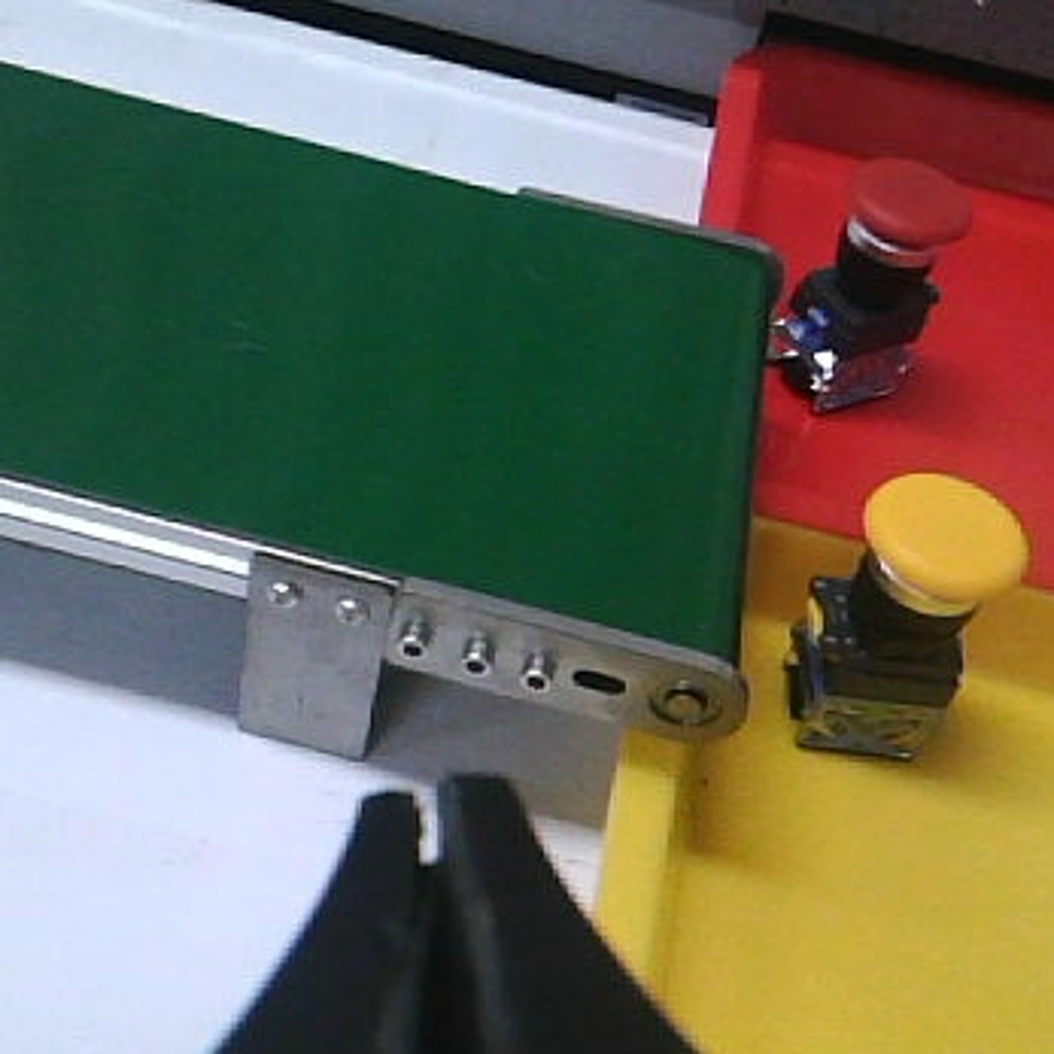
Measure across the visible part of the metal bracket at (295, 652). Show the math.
True size ≈ 3.2 cm
Endpoints: (249, 644), (380, 667)
Size in the image = √((380 − 249)² + (667 − 644)²) = 133 px
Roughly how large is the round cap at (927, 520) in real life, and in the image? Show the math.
True size ≈ 3.7 cm
Endpoints: (886, 479), (998, 591)
Size in the image = √((998 − 886)² + (591 − 479)²) = 158 px
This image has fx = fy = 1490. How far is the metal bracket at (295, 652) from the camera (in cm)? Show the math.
Depth = focal length × true size ÷ size in the image = 1490 × 3.2 ÷ 133 = 35.8 cm
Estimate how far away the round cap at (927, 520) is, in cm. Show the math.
Depth = focal length × true size ÷ size in the image = 1490 × 3.7 ÷ 158 = 34.9 cm
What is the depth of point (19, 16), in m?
0.585
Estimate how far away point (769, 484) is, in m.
0.424
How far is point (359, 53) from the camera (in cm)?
60.1
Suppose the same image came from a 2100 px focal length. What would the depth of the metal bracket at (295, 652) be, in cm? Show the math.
Depth = focal length × true size ÷ size in the image = 2100 × 3.2 ÷ 133 = 50.5 cm
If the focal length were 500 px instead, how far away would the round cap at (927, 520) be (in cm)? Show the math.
Depth = focal length × true size ÷ size in the image = 500 × 3.7 ÷ 158 = 11.7 cm
